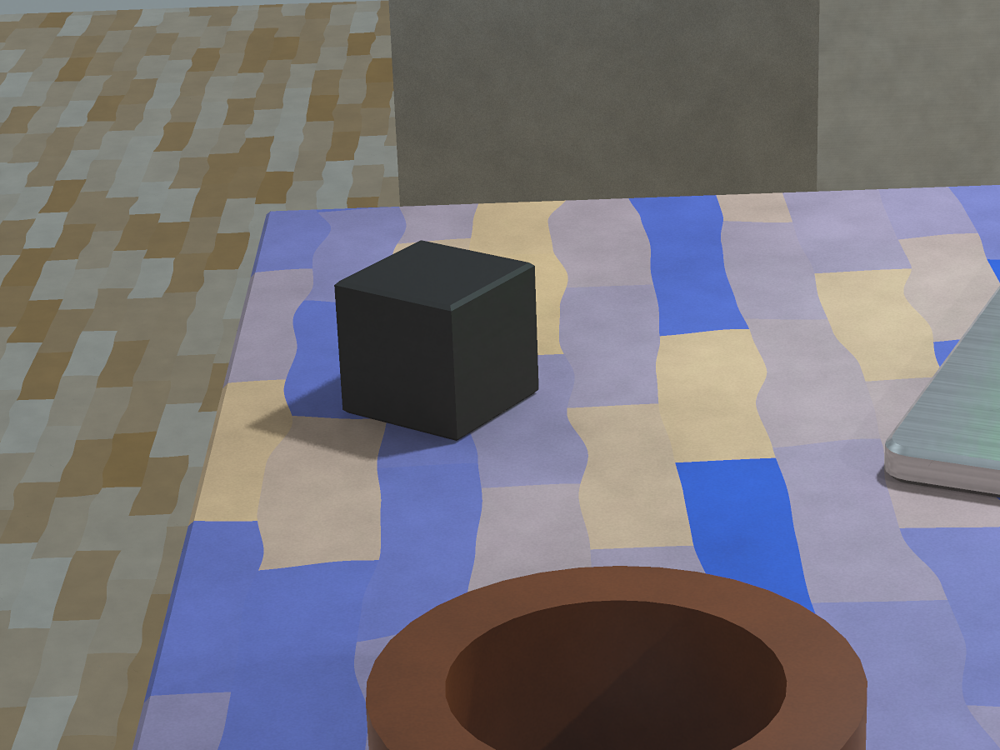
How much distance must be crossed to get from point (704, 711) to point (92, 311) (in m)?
2.978

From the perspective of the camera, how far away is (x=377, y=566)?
70.6 centimetres

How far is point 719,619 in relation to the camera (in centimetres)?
57.1

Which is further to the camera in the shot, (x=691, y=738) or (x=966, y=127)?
(x=966, y=127)

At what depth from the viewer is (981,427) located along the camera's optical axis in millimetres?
750

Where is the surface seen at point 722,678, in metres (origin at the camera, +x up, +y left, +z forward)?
(-0.072, -0.052, 0.577)

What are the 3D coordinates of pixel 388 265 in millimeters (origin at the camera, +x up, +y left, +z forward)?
(36, 36, 801)

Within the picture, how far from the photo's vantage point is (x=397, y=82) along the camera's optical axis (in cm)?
265.5

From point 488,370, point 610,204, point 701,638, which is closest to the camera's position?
point 701,638

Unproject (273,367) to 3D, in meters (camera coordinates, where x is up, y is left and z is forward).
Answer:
(0.002, 0.078, 0.846)

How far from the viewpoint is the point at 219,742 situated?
620 mm

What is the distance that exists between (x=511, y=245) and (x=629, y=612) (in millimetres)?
386

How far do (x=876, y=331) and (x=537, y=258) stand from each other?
0.145m

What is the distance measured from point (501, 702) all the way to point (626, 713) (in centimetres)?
3.3

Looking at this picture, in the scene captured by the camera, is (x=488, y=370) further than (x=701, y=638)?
Yes

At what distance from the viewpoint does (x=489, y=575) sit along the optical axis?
27.48 inches

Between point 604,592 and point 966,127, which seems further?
point 966,127

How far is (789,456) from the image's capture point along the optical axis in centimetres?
76.4

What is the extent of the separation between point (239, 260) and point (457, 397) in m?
2.915

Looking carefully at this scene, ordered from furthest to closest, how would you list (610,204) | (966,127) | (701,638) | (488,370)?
(966,127) > (610,204) > (488,370) > (701,638)

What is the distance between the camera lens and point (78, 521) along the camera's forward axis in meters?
2.863

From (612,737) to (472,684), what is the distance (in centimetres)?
4.6

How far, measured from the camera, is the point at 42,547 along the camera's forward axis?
280.5 cm
